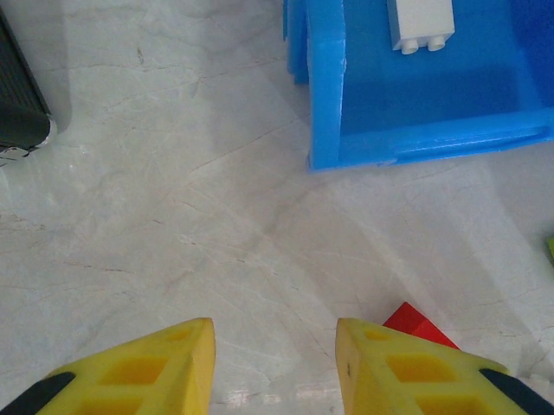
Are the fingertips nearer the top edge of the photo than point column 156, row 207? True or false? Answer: False.
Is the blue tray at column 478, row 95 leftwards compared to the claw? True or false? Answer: false
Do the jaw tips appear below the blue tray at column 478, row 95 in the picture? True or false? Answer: True.
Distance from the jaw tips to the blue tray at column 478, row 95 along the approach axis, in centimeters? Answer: Estimated 15 cm.
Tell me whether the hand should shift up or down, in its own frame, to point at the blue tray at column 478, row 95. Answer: Go up.
